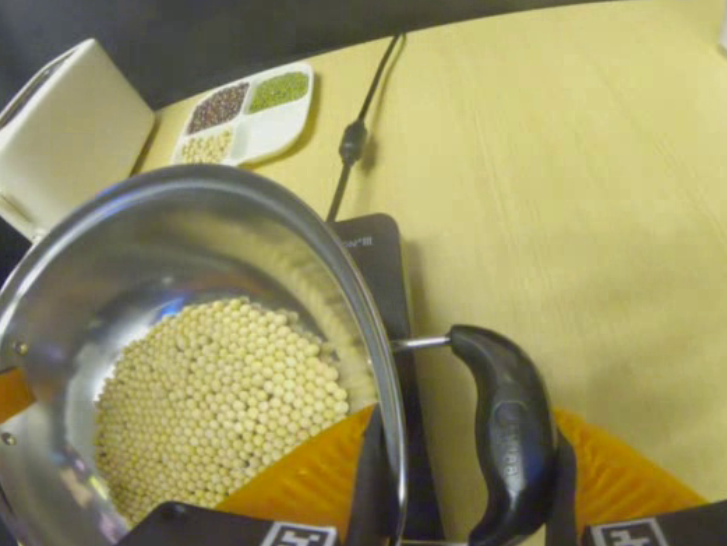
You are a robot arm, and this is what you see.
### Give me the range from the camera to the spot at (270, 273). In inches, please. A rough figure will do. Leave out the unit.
9

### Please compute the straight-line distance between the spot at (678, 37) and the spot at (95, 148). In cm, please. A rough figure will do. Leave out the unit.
63

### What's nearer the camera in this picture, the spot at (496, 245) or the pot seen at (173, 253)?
pot seen at (173, 253)

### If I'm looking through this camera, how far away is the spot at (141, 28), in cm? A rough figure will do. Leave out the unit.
41

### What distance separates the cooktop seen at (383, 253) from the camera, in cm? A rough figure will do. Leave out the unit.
24

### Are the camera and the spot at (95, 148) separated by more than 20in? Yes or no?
No.

